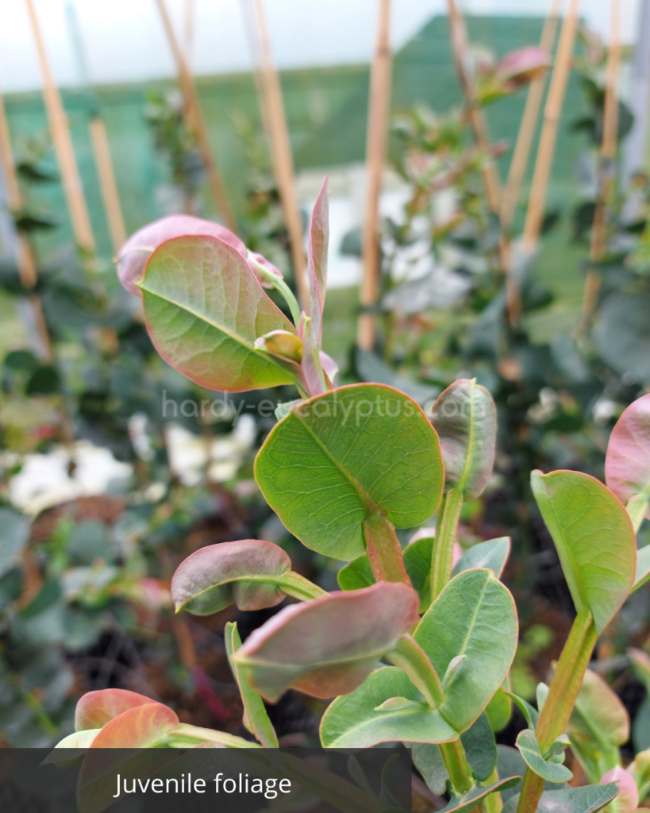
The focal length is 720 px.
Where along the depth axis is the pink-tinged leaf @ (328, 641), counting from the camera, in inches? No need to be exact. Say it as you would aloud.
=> six inches
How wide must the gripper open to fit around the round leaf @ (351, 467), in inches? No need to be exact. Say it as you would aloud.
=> two inches
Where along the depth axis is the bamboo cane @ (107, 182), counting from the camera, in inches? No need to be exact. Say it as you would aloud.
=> thirty-three inches
